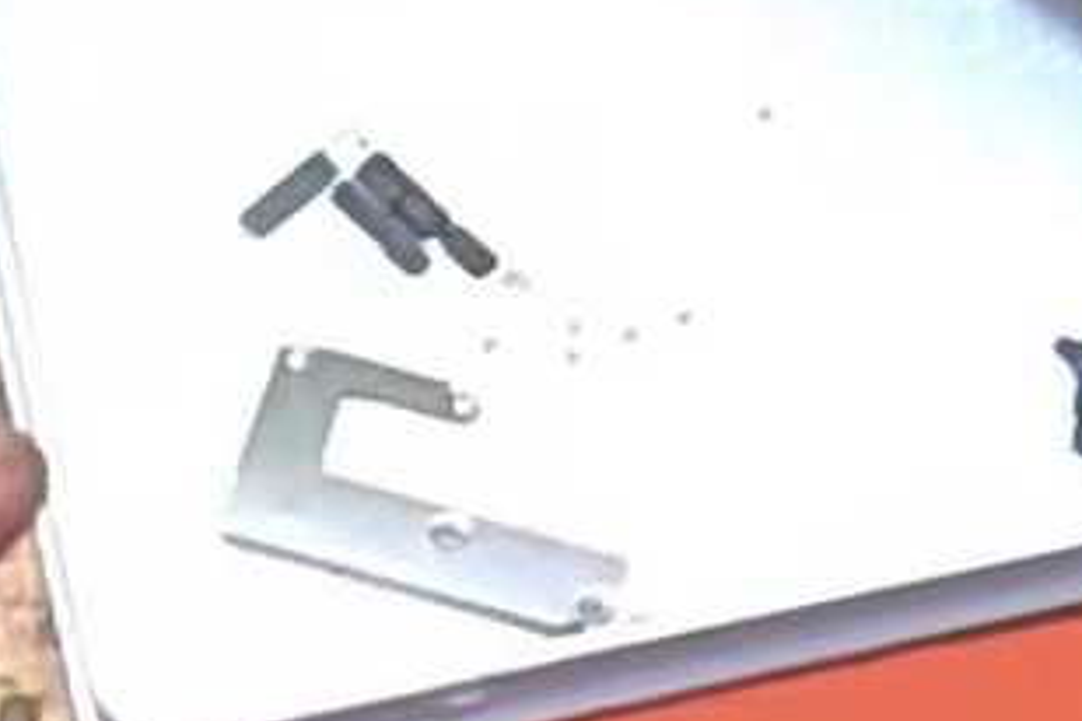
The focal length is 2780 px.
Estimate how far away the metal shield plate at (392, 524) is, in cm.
24.5
